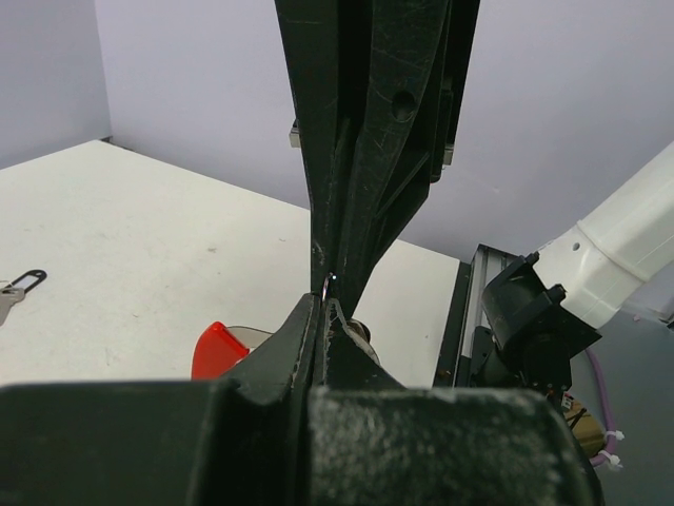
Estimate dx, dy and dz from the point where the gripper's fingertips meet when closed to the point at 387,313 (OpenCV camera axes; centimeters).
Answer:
(6.9, 5.1, 35.7)

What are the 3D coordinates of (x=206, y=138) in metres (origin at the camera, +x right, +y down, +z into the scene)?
(-0.234, -0.217, 0.754)

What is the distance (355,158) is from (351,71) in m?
0.03

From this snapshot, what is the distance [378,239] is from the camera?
17.0 centimetres

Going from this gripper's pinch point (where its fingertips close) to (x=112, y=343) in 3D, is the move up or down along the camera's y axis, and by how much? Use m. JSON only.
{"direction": "down", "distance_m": 0.066}

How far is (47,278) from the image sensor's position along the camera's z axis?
45.9 cm

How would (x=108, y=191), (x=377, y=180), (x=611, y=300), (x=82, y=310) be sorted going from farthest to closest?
(x=108, y=191) → (x=82, y=310) → (x=611, y=300) → (x=377, y=180)

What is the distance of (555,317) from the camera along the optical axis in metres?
0.32

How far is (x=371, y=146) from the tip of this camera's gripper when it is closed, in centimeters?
5.9

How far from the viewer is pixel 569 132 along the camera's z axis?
552mm

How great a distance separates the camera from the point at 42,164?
26.05 inches

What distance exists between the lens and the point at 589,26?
19.26 inches

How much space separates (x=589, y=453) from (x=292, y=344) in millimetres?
423

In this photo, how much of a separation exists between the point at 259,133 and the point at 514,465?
73.4 cm

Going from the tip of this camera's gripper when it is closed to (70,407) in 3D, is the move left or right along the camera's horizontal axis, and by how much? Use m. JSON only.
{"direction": "left", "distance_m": 0.016}

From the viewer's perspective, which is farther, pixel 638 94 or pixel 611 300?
pixel 638 94

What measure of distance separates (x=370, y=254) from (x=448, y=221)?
1.795 ft

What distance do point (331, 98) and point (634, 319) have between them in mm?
635

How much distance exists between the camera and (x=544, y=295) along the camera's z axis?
12.76 inches

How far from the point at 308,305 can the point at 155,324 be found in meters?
0.35

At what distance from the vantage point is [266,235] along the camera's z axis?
0.60 m

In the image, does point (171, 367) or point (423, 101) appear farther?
point (171, 367)

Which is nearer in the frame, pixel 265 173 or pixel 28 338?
pixel 28 338

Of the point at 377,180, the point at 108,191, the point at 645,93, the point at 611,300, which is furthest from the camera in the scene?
the point at 108,191

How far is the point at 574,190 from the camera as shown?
0.59 meters

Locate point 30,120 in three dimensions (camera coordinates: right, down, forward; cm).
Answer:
(-49.2, -22.1, 66.0)

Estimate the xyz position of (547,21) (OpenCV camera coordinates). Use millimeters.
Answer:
(260, -289, 501)
